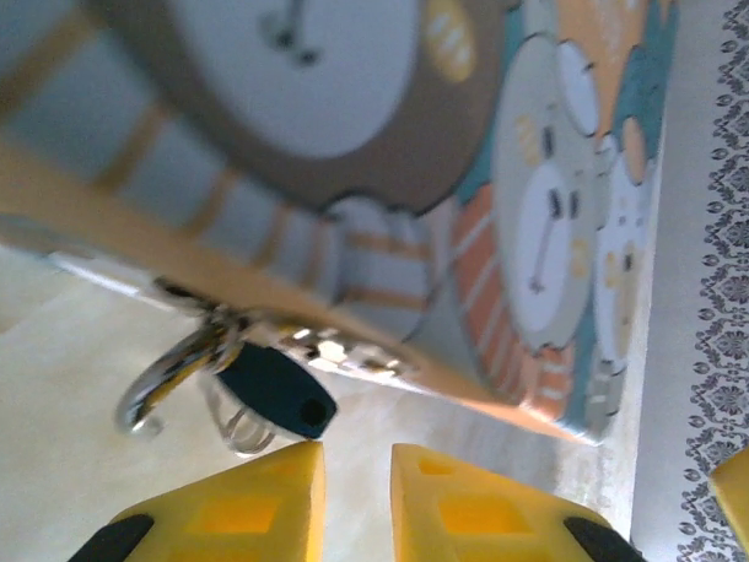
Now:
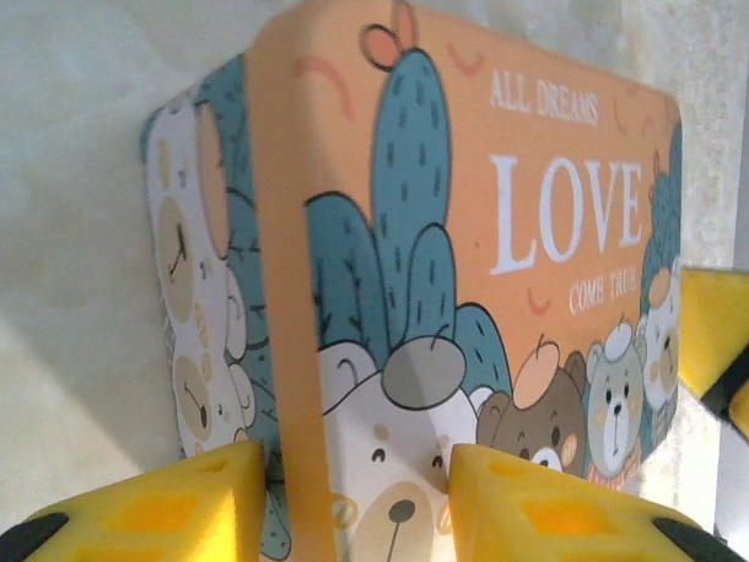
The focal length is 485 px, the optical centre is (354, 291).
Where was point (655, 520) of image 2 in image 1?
on the gripper
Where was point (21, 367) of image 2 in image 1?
out of view
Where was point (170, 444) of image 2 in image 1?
out of view
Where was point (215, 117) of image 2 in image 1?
out of view
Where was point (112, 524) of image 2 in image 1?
on the gripper
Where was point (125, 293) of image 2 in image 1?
out of view
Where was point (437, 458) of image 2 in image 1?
moved
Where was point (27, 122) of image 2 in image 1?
out of view
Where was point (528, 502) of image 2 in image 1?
on the gripper
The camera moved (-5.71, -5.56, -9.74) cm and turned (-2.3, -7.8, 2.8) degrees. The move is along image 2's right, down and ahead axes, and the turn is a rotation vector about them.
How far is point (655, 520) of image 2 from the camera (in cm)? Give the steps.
In image 1: it moves with the camera, so can't triangulate
Estimated depth ≈ 6.3 cm
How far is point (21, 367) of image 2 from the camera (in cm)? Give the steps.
In image 1: out of view, so can't triangulate
Estimated depth ≈ 10.8 cm
